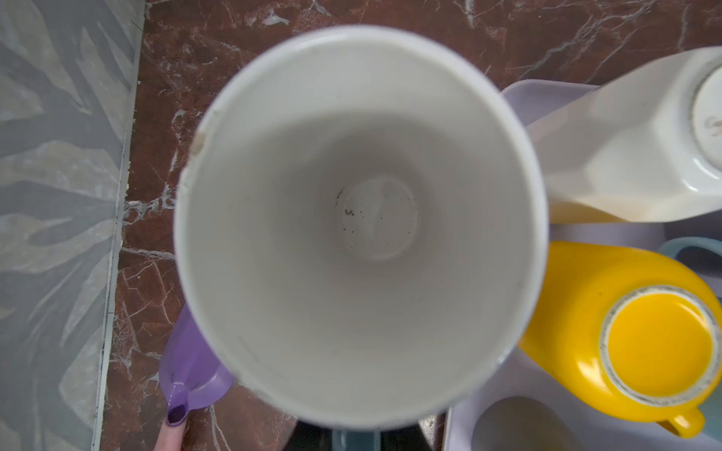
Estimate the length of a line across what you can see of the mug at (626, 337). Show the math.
Real size ≈ 7.6 cm
Edge pixels: (604, 412), (653, 252)
Apparent size = sqrt((653 - 604)^2 + (412 - 252)^2) = 167 px
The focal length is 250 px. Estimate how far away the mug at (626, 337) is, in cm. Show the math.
Distance = focal length * real size / apparent size = 250 * 7.6 / 167 = 11.4 cm
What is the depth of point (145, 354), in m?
0.242
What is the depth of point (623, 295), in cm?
11.6
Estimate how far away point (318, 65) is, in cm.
5.5
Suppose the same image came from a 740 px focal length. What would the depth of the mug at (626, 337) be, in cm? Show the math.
Distance = focal length * real size / apparent size = 740 * 7.6 / 167 = 33.7 cm
